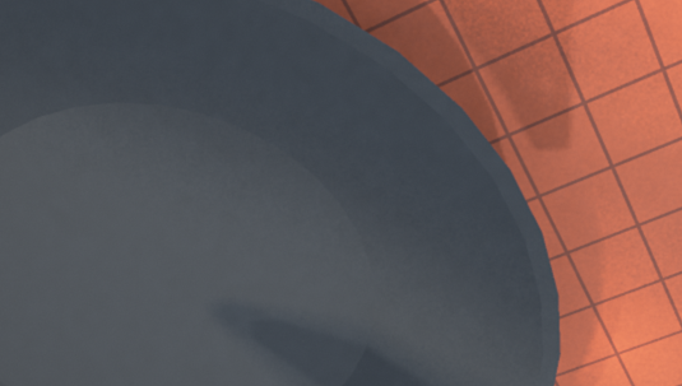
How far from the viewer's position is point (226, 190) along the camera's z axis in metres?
0.155

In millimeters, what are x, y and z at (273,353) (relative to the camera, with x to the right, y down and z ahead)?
(-13, 32, 175)

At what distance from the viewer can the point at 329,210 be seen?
0.156 metres

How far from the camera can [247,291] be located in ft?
0.547

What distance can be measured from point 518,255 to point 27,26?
3.26 inches

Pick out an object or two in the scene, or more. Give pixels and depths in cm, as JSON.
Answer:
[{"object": "plate", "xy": [179, 224], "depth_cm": 16.0}]

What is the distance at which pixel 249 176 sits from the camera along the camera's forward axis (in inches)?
6.03

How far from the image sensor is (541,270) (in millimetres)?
138

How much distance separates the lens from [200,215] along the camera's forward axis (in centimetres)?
15.8

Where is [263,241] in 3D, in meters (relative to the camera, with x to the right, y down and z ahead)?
(-0.014, 0.009, 0.160)

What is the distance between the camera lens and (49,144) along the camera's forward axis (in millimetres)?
152

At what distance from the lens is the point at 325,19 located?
0.388ft
